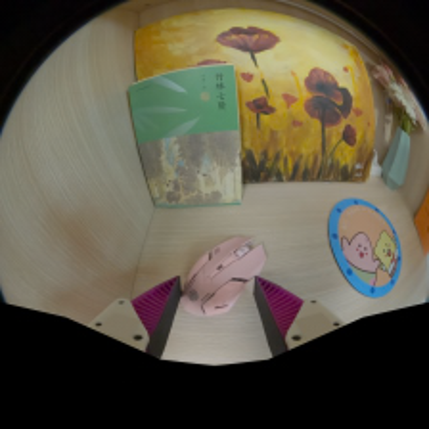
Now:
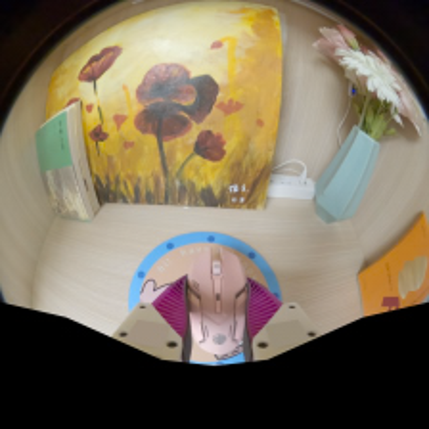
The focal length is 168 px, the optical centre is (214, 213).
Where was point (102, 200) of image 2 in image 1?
[248, 179]
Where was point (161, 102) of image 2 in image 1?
[324, 97]
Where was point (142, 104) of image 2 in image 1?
[310, 93]
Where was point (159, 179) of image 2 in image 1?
[318, 157]
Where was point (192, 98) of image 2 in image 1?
[341, 101]
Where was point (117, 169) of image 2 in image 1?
[280, 145]
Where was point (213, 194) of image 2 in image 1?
[347, 170]
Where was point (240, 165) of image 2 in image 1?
[361, 150]
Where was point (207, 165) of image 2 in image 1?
[347, 149]
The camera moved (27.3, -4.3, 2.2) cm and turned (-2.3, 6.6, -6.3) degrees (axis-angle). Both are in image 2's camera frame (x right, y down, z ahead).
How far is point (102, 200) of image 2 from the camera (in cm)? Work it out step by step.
Match in image 1: (248, 179)
Lens distortion: too large to triangulate
Depth ≈ 29.8 cm
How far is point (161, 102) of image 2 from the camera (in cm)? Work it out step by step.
Match in image 1: (324, 97)
Lens distortion: too large to triangulate
Depth ≈ 18.6 cm
